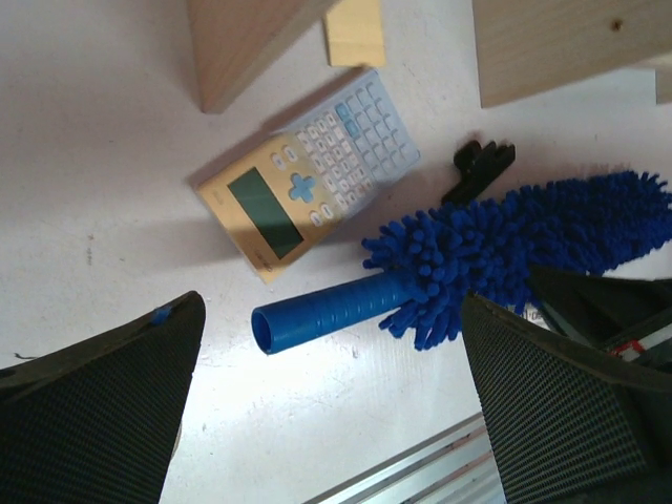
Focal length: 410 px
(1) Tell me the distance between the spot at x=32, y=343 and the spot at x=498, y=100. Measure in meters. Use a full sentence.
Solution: From the spot at x=32, y=343 to the spot at x=498, y=100 it is 0.389 m.
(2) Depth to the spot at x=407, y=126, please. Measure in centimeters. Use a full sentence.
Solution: The range from the camera to the spot at x=407, y=126 is 34.0 cm.
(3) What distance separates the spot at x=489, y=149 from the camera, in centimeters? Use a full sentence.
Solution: Along the camera's viewing axis, the spot at x=489, y=149 is 35.9 cm out.
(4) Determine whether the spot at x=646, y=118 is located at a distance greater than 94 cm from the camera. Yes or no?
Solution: No.
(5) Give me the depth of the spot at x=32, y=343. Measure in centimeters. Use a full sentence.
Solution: The spot at x=32, y=343 has a depth from the camera of 22.5 cm.
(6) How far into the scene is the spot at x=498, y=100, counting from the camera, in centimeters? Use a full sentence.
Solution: The camera is separated from the spot at x=498, y=100 by 36.5 cm.
